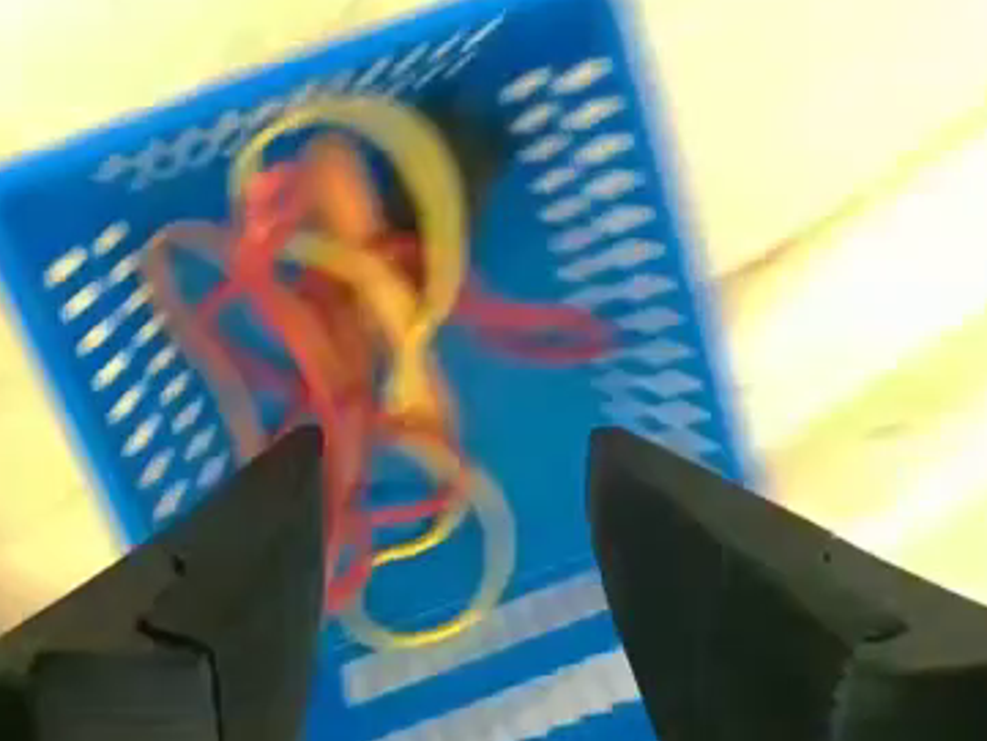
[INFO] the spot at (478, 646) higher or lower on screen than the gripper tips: Lower
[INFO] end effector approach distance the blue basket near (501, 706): 5.9 cm
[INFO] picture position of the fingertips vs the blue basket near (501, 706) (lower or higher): Higher
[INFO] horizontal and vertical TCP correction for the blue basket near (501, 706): Right 1.7 cm, down 9.8 cm
